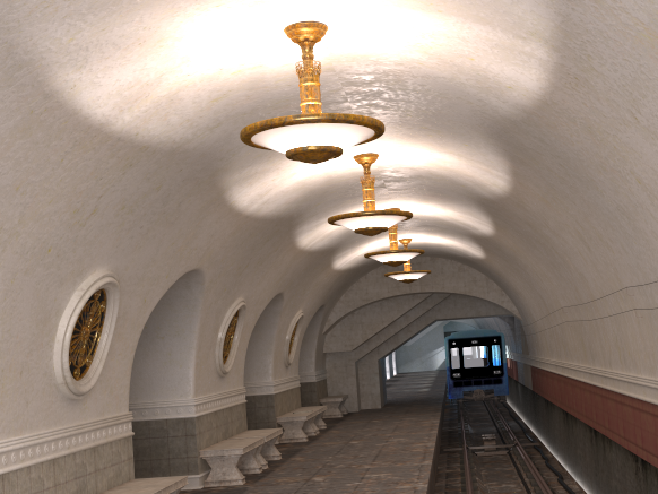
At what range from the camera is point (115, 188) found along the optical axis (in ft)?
28.2

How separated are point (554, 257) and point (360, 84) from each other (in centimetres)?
603

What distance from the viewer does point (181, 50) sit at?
7007 millimetres

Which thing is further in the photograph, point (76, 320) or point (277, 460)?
point (277, 460)

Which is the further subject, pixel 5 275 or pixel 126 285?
pixel 126 285

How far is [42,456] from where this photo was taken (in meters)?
8.70

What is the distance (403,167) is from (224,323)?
3.90 meters

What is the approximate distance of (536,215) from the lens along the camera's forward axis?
1228 cm

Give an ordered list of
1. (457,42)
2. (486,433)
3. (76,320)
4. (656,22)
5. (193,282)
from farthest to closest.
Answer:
(486,433) > (193,282) > (76,320) > (457,42) > (656,22)

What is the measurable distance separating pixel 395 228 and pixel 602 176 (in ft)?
27.8

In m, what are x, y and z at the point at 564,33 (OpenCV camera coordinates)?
(1.39, -1.26, 5.90)

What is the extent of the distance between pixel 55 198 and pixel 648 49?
455 cm

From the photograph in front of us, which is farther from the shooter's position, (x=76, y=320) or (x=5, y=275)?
(x=76, y=320)

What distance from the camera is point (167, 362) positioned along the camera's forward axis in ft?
45.3

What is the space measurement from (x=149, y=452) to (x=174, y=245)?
13.0 feet

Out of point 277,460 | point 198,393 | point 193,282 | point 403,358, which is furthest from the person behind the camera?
point 403,358

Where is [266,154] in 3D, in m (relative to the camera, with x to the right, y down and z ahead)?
(-0.64, -0.96, 10.55)

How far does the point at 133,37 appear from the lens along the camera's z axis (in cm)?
649

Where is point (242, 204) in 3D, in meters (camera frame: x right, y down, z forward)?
(-1.01, -0.50, 11.93)

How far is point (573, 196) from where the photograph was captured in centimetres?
970

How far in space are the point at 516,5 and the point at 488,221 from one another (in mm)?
9825

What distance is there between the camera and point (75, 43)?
6166 mm

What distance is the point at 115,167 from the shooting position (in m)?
8.27
